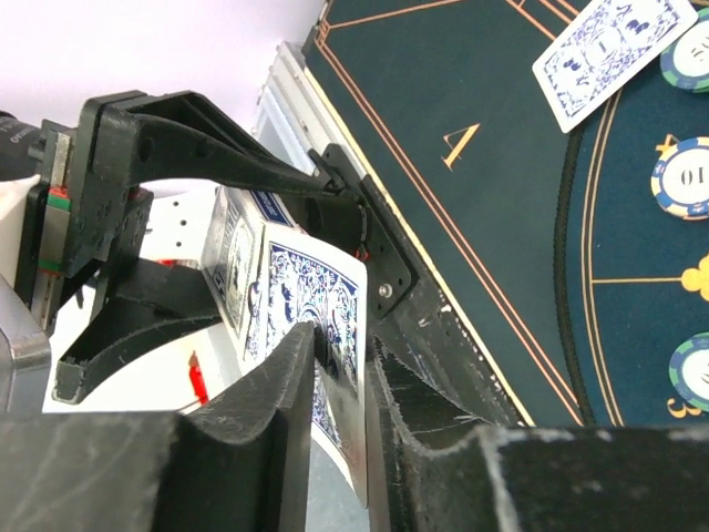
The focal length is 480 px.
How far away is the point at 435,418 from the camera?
0.077 meters

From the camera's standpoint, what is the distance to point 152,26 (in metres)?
0.553

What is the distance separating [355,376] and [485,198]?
0.289 m

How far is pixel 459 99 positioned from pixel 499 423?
0.866 ft

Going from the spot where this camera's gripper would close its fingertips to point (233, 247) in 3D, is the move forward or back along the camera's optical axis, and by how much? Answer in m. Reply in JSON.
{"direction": "forward", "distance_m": 0.067}

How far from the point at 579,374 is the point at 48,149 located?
32.0 centimetres

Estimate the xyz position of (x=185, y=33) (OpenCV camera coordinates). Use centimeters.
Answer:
(-20.5, -28.0, 57.5)

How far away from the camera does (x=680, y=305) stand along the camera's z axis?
0.896ft

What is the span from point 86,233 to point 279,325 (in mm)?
73

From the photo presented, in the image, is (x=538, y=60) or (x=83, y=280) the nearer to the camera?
(x=83, y=280)

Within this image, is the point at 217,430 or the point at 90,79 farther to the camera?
the point at 90,79

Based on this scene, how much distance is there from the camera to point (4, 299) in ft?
0.387

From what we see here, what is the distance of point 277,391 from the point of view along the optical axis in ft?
0.291

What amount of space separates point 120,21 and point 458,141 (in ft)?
1.353

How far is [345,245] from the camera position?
1.578ft

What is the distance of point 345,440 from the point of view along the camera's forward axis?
130 mm

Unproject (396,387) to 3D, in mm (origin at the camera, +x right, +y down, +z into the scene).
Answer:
(8, 23, 92)

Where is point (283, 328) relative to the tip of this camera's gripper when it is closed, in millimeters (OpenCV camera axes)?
(-18, -7, 17)

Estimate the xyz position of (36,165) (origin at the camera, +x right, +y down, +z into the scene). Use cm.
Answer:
(-11.7, -3.7, 17.2)

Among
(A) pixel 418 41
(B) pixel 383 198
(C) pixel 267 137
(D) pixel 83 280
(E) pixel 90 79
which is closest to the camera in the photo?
(D) pixel 83 280

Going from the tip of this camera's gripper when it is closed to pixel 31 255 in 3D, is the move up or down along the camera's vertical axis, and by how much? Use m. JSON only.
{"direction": "up", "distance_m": 0.032}

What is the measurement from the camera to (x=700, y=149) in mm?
253

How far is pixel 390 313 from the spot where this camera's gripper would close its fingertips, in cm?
32.9

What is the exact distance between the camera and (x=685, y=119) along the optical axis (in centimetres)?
27.0

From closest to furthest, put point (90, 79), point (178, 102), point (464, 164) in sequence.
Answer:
1. point (178, 102)
2. point (464, 164)
3. point (90, 79)

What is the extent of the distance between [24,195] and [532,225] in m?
0.307

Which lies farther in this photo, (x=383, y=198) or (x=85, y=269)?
(x=383, y=198)
